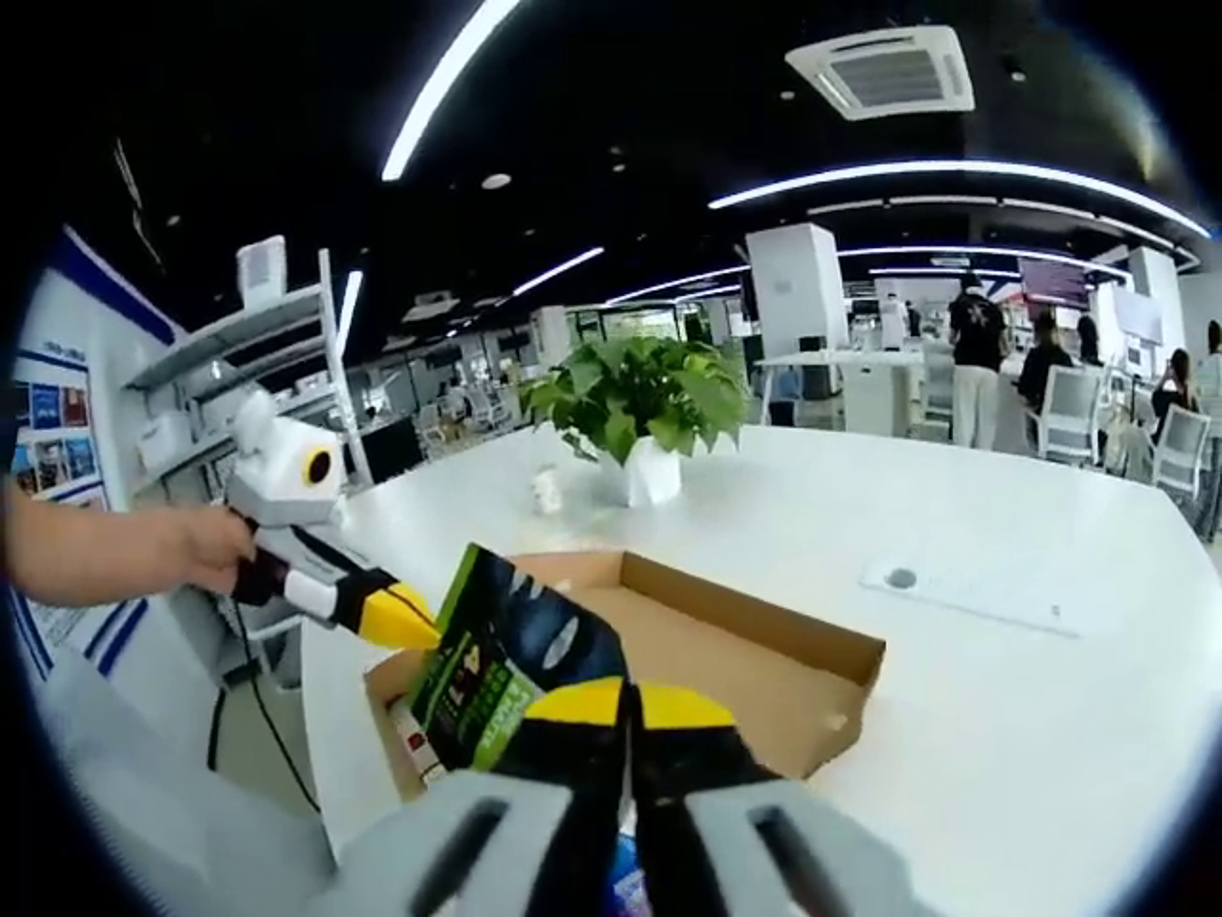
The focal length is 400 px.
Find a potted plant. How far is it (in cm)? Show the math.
Location: (634, 402)
Edge pixels: (589, 344), (681, 454)
Size in the image = sqrt((681 - 589)^2 + (454 - 344)^2) = 143 px
Actual size: about 22.4 cm
Distance = focal length * actual size / size in the image = 400 * 22.4 / 143 = 62.7 cm
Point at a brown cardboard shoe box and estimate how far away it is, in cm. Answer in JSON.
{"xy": [791, 673], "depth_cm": 28.2}
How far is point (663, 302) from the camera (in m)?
5.750
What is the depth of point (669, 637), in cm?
35.1
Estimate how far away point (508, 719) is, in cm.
15.7
